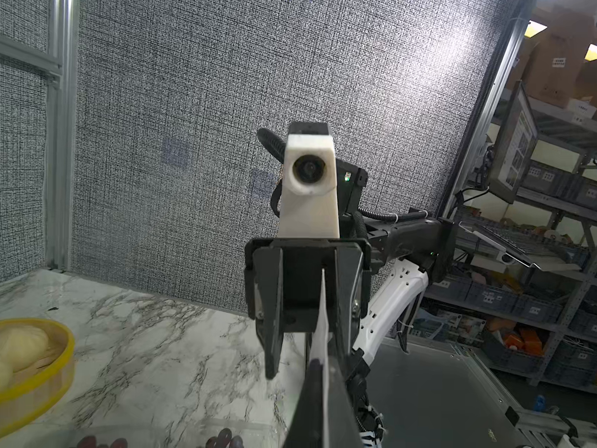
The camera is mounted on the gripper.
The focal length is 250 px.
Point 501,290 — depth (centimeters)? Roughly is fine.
176 centimeters
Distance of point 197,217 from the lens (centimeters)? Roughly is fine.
71 centimeters
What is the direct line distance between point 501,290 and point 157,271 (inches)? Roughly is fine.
87 inches
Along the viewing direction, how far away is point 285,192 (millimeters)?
179 millimeters
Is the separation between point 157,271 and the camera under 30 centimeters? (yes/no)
no
